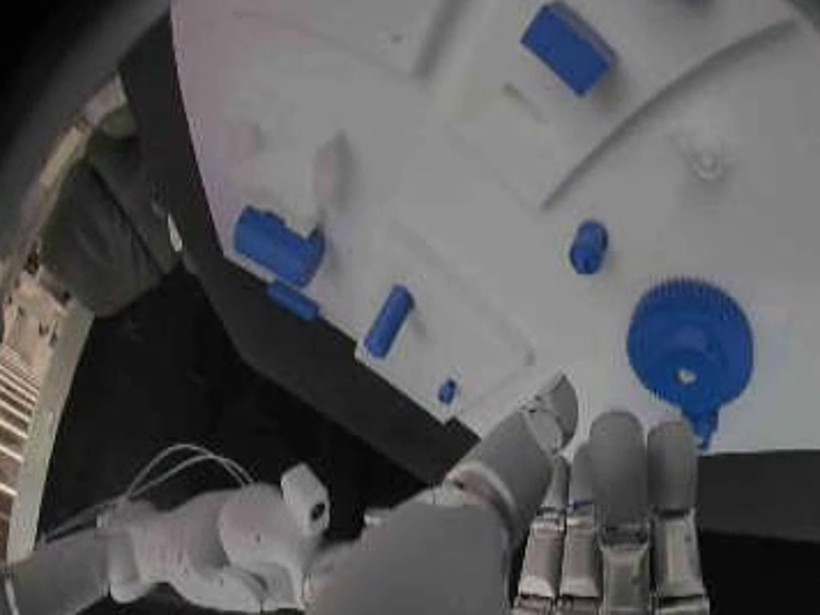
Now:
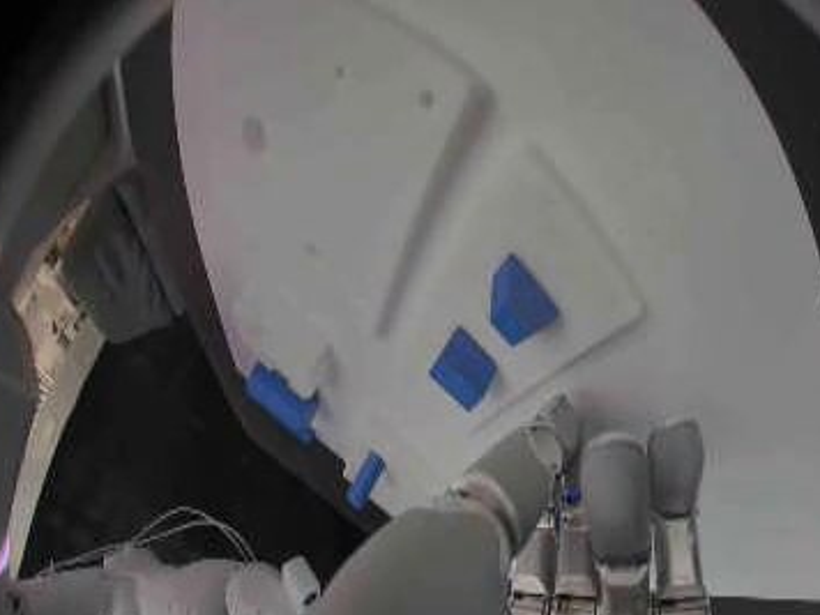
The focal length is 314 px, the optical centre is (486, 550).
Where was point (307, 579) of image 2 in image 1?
[311, 487]
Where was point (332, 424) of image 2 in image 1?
[341, 275]
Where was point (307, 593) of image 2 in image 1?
[312, 503]
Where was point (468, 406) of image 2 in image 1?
[572, 100]
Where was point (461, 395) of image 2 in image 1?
[563, 82]
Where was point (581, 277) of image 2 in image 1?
out of view
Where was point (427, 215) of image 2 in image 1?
out of view
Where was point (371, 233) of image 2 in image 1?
out of view
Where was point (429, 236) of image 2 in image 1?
out of view
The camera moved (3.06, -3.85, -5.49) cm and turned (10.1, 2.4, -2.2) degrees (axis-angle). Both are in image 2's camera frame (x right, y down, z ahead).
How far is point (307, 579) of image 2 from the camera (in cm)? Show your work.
In image 1: (311, 487)
Lens distortion: too large to triangulate
Depth by eye: about 32.3 cm
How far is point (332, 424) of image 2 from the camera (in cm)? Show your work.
In image 1: (341, 275)
Lens distortion: too large to triangulate
Depth by eye: about 26.3 cm
